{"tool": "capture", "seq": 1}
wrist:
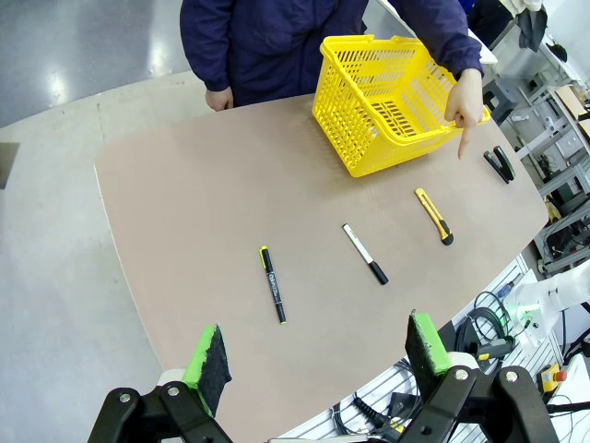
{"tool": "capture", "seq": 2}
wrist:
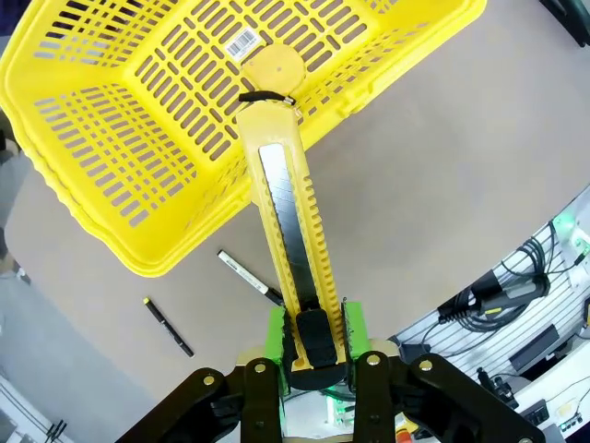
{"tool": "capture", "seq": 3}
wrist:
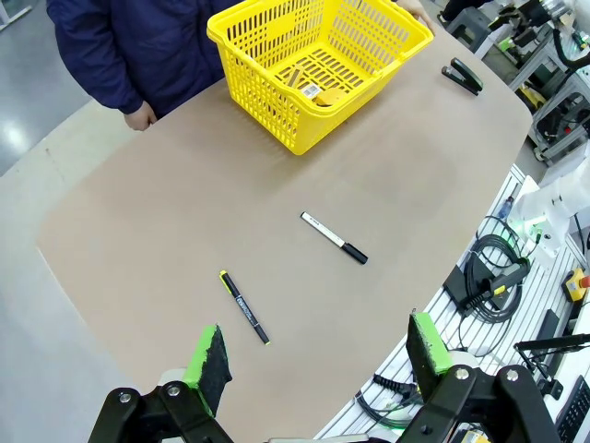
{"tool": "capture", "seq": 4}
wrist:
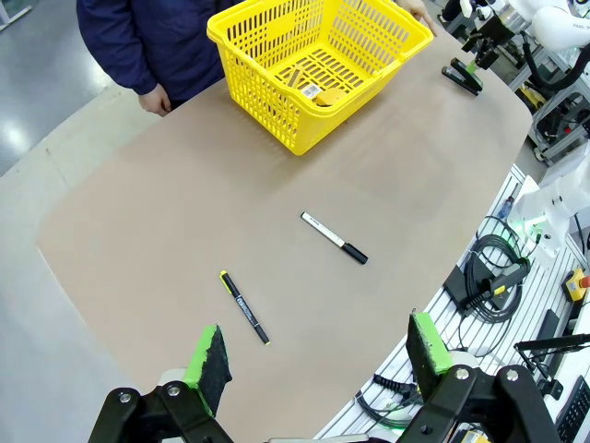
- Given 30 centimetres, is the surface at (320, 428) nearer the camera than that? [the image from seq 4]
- nope
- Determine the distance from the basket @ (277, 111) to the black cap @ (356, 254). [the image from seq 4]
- 26.8 centimetres
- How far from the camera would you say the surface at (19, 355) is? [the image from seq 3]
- 108.9 centimetres
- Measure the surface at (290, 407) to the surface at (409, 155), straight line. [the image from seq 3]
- 52.6 centimetres
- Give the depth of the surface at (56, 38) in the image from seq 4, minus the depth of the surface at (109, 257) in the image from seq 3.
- 117.6 centimetres
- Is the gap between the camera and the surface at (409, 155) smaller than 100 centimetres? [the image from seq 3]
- yep
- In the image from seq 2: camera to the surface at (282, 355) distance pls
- 11.2 centimetres
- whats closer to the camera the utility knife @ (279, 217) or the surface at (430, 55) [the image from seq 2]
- the utility knife @ (279, 217)
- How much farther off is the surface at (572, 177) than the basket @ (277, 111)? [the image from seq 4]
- 14.8 centimetres
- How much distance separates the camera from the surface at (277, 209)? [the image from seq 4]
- 56.9 centimetres
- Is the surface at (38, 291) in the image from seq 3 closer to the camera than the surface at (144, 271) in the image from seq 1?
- nope
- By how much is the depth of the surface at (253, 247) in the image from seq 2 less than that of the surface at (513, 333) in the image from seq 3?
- 27.6 centimetres
